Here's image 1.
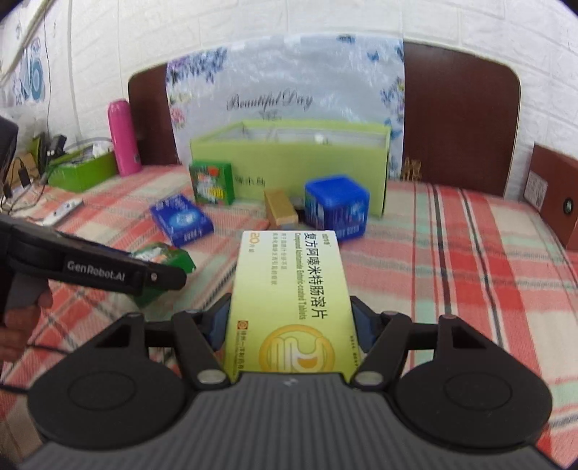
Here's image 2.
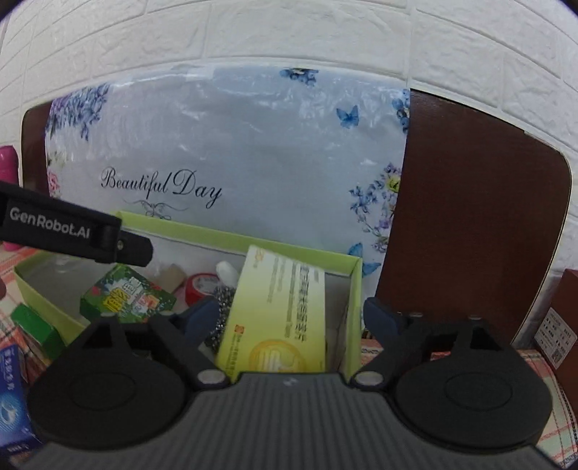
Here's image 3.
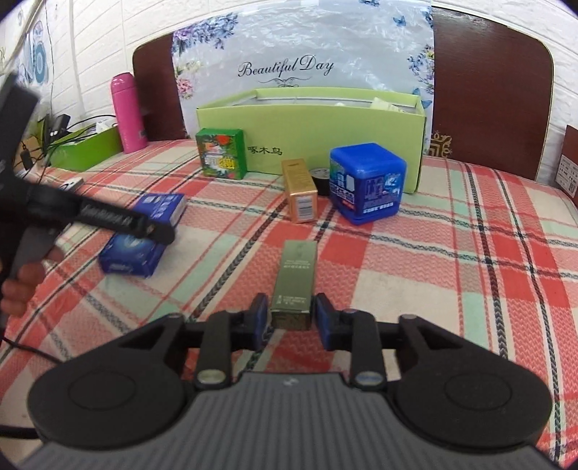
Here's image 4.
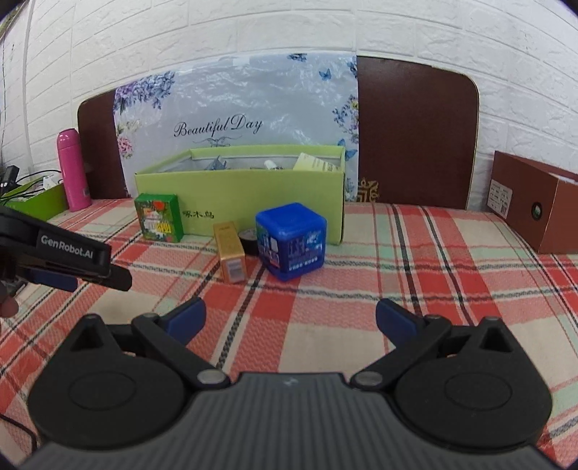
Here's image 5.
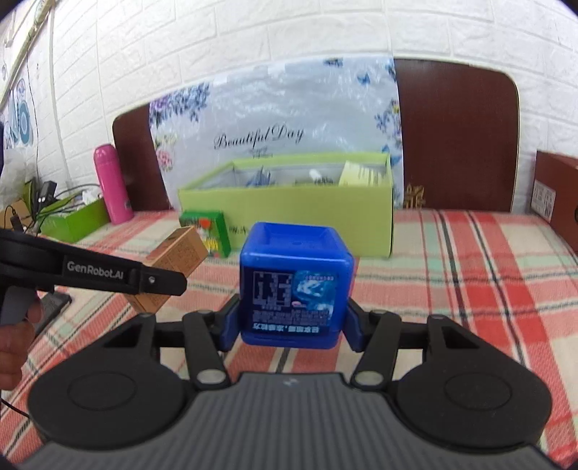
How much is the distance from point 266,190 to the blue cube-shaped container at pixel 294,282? 20.5 centimeters
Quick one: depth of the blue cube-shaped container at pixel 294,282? 10.8 centimeters
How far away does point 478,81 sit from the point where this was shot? 28.4 centimeters
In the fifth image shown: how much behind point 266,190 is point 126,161 26.8 centimeters
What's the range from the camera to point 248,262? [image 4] 29.0 centimeters
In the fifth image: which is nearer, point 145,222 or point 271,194 point 271,194
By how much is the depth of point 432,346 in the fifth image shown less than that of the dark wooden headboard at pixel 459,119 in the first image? 27.9 centimeters
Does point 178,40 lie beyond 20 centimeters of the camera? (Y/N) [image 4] Y
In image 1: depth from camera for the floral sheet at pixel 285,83 41.9 centimeters
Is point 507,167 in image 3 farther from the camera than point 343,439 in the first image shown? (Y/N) Y
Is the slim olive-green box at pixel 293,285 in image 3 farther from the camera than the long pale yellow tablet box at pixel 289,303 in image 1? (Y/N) Y
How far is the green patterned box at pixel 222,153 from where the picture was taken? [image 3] 31.3 centimeters
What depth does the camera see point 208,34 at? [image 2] 21.1 centimeters
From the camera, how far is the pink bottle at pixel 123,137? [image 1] 53.6 centimeters
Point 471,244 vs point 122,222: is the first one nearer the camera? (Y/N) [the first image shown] Y
